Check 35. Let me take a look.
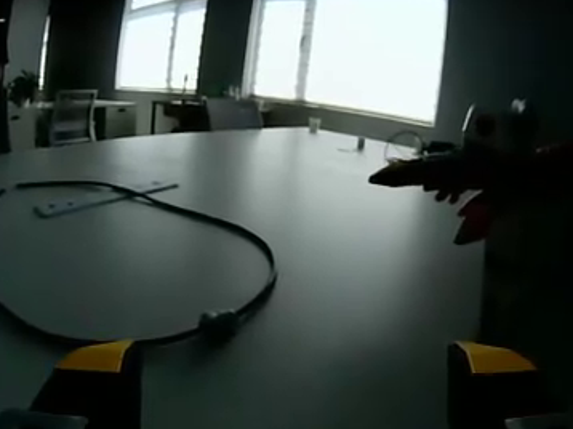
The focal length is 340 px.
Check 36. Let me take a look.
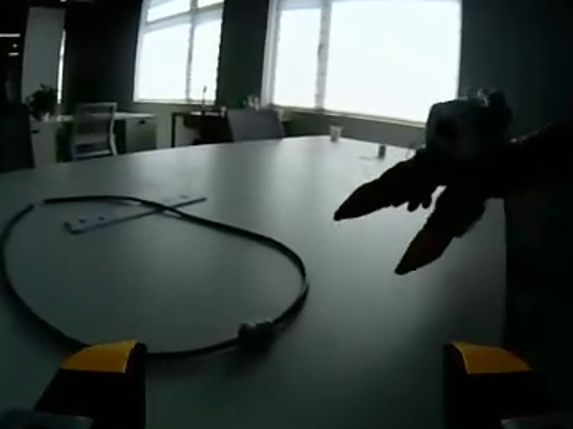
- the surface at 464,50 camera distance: 195 cm
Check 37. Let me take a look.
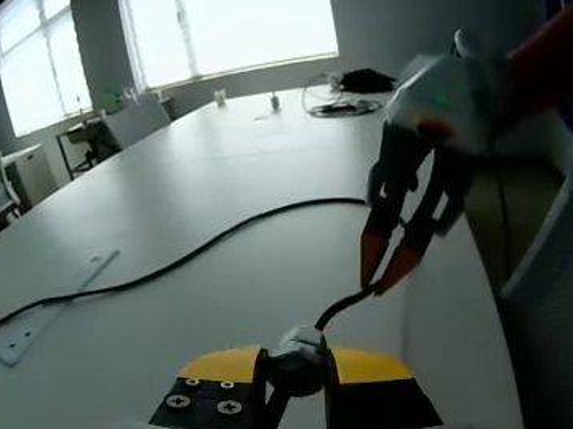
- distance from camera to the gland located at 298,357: 11 cm
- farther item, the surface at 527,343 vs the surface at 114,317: the surface at 114,317
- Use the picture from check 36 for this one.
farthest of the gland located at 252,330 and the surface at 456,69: the surface at 456,69
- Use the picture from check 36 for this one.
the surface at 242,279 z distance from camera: 39 cm
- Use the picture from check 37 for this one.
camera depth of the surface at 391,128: 25 cm
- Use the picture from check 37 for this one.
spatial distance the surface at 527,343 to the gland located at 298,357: 27 cm
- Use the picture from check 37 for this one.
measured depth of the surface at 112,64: 266 cm
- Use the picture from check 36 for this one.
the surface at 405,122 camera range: 238 cm
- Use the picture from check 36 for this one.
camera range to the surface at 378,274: 43 cm
